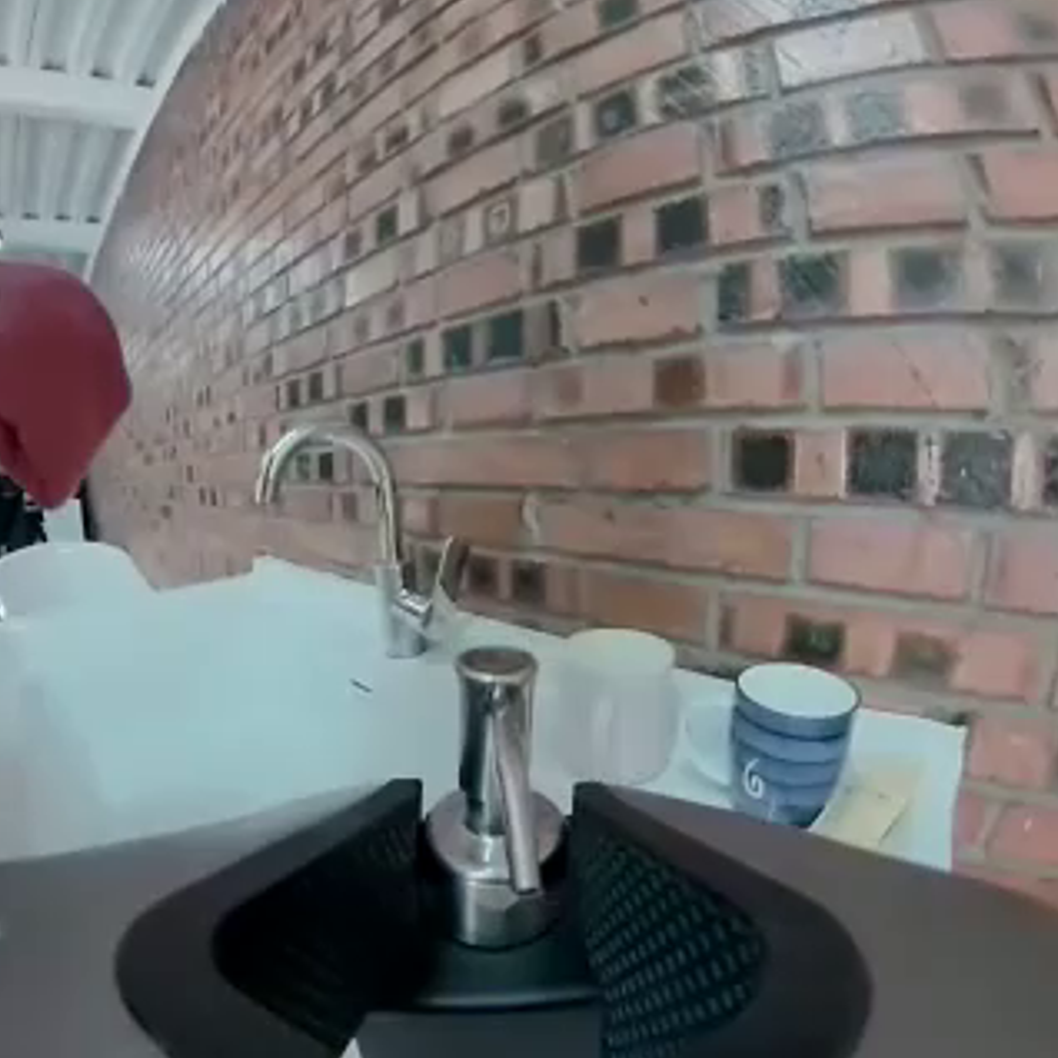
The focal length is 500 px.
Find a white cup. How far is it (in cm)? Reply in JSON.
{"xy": [613, 716], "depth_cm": 33.2}
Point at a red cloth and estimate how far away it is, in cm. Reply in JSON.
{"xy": [44, 354], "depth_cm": 16.4}
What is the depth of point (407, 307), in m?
0.575
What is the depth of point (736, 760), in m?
0.285
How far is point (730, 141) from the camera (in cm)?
30.7
